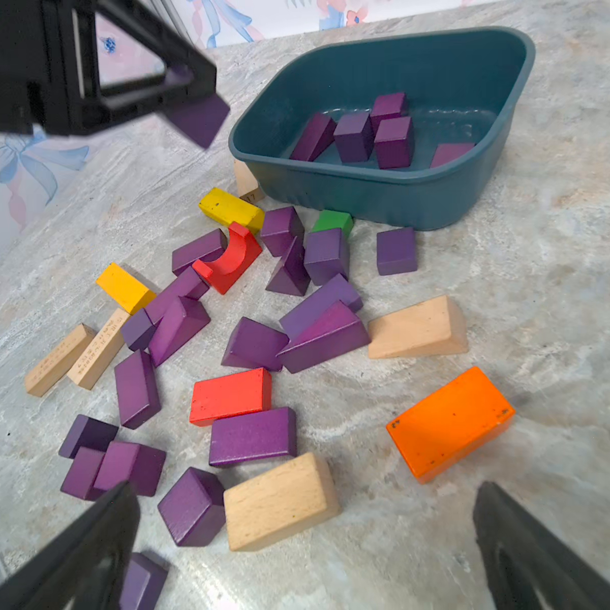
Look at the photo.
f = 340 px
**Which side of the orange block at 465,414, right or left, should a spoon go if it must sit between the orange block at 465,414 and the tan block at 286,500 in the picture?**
Left.

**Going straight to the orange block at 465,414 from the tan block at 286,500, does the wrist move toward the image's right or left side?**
Right.

